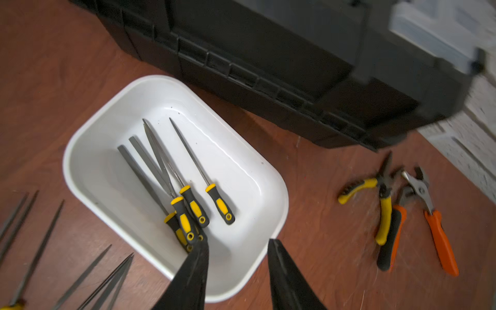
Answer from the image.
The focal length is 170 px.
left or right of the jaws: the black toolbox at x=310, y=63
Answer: Right.
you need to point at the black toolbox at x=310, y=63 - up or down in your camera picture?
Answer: Up.
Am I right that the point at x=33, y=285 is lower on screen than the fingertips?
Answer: Yes.
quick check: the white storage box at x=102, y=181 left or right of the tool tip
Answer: Left.
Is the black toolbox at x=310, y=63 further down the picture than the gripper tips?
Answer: No.
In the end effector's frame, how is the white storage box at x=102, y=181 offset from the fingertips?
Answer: 184 mm left / 45 mm down / 124 mm forward.
